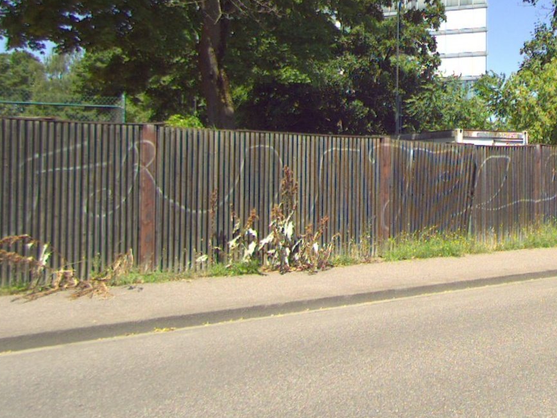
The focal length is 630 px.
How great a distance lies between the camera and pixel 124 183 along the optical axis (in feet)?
30.2

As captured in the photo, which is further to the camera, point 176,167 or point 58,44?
point 58,44

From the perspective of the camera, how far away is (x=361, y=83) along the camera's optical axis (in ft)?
101

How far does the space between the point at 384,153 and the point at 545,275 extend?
11.4 ft

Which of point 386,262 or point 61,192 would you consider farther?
point 386,262

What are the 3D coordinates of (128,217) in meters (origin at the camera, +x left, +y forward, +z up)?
(2.00, 9.31, -0.09)

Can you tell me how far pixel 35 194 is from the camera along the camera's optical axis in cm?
880

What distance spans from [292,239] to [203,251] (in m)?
1.29

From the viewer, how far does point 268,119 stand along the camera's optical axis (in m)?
37.1

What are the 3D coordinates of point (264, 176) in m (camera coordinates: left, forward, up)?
(0.19, 10.11, 0.48)

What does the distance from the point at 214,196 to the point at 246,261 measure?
41.1 inches

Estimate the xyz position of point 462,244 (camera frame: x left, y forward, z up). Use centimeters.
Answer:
(-342, 1142, -65)

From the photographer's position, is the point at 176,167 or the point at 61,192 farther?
the point at 176,167

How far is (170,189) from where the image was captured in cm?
952

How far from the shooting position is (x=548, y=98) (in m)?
19.7

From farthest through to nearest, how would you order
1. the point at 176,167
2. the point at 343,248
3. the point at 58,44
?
the point at 58,44
the point at 343,248
the point at 176,167

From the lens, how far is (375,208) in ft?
36.1

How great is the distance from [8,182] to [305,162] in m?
4.13

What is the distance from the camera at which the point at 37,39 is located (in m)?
16.4

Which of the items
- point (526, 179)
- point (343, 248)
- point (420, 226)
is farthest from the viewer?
point (526, 179)

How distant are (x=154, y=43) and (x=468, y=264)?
34.1 ft

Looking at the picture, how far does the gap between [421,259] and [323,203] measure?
6.04 ft

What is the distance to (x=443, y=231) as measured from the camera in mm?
11511
